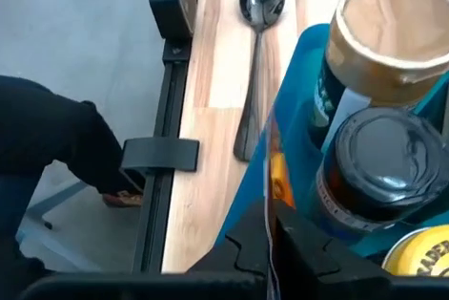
Using clock directions with 12 straight ahead, is the black lid located at column 394, row 160 nearer 9 o'clock or 3 o'clock for someone in front of the camera facing it? Answer in JSON.

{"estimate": "9 o'clock"}

Printing this photo line by line beginning at the top, would the black lid located at column 394, row 160 start printing later than the yellow lid located at column 448, row 250? Answer in JSON.

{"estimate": "no"}

